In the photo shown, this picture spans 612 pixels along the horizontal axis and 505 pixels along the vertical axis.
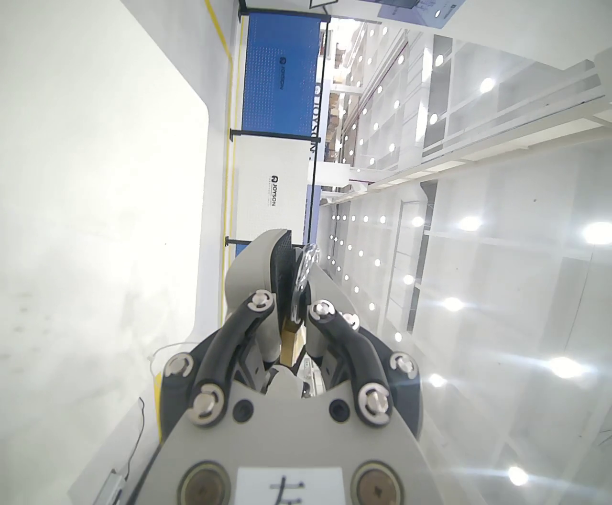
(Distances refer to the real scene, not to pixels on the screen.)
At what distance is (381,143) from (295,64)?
6.406 metres

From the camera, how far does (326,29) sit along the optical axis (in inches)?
109.45

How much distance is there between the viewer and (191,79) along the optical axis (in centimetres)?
178.3

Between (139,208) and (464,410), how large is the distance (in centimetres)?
779.5

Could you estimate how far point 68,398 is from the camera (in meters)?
0.244

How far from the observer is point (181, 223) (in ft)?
1.635

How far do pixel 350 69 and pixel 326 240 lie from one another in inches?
271.13

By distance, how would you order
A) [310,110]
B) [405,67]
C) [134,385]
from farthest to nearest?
[405,67] → [310,110] → [134,385]

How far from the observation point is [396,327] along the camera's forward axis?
766.5cm

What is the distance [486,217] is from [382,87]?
5.899 meters

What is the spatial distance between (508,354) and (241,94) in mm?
7068

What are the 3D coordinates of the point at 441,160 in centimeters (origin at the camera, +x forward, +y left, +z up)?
(584.3, -377.4, 240.5)

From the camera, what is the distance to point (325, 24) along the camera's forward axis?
2791mm

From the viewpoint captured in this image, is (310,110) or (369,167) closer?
(310,110)

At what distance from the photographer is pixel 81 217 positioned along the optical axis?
0.243 metres

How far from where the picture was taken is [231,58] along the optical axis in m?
2.616

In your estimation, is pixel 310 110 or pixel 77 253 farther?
pixel 310 110

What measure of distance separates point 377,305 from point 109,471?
27.628ft

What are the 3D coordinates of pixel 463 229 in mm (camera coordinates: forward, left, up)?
(5775, -4281, 593)

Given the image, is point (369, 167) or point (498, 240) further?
point (369, 167)

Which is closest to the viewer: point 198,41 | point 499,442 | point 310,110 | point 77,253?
point 77,253

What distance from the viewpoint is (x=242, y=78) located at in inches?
113.00

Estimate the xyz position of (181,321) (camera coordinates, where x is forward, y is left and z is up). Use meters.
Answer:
(0.560, 0.289, -0.172)
